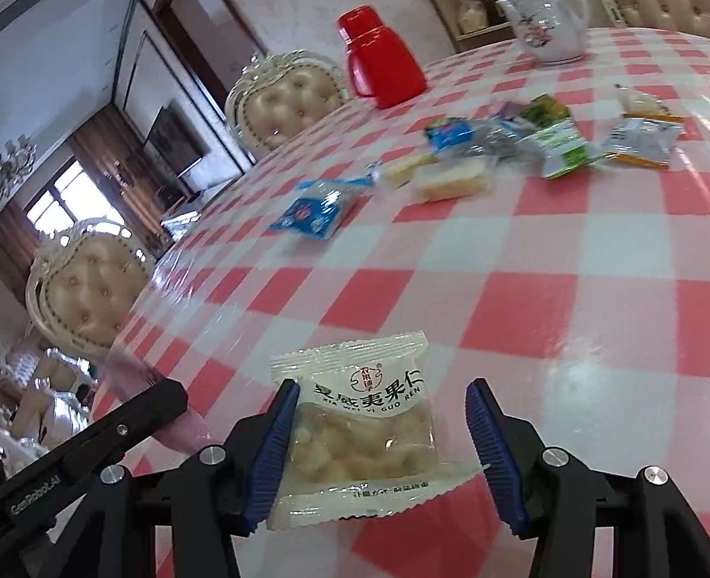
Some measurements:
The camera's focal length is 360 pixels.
<question>Is the nut packet at (360,428) in excess of 16 cm from the lens? True or false?</question>
<answer>False.</answer>
<question>How much depth separates the surface at (519,393) from the surface at (204,323)?</question>
<answer>22.3 cm.</answer>
<question>Between the surface at (356,241) and the surface at (363,543), which is further from where the shot was taken?</question>
<answer>The surface at (356,241).</answer>
<question>Out of the surface at (600,82) and the surface at (524,382), which one is the farther away?</question>
<answer>The surface at (600,82).</answer>
<question>How far off is the surface at (558,249) from whoever took this picture?</question>
<answer>18.6 cm.</answer>
